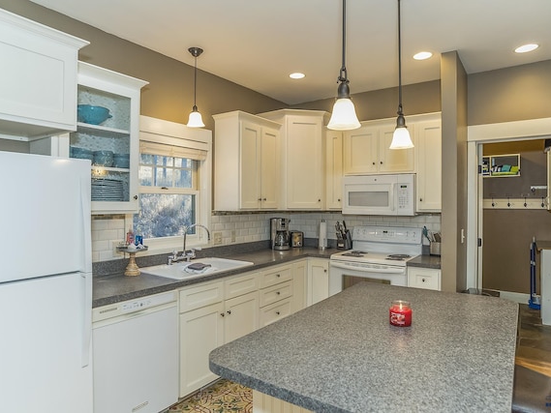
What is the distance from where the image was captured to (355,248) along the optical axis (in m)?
4.21

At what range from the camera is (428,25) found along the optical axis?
2.63 m

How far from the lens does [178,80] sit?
3263 mm

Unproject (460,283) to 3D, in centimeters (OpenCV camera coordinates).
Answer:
(164, 69, 331)

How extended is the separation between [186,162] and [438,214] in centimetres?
255

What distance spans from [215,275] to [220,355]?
60.2 inches

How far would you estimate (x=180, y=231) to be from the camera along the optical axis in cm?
337

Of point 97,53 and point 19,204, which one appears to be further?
point 97,53

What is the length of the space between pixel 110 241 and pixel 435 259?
2.81 m

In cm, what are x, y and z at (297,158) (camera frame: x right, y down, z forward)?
(24, -53, 405)

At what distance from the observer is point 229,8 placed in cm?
238

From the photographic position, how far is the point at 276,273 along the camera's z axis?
3.48 metres

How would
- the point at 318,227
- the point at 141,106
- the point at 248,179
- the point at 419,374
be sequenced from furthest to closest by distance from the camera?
the point at 318,227
the point at 248,179
the point at 141,106
the point at 419,374

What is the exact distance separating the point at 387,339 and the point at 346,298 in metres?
0.64

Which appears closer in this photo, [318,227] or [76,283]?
[76,283]

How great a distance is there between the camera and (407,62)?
331 cm

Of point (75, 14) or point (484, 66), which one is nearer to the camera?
point (75, 14)

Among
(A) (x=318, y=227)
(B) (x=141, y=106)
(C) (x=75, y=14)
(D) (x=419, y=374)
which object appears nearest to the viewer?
(D) (x=419, y=374)

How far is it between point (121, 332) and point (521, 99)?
3751 mm

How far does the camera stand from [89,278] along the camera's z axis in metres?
1.96

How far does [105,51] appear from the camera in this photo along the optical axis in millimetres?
2715

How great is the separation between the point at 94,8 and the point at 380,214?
9.67 ft

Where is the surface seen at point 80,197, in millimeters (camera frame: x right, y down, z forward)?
(-1016, -46, 1947)
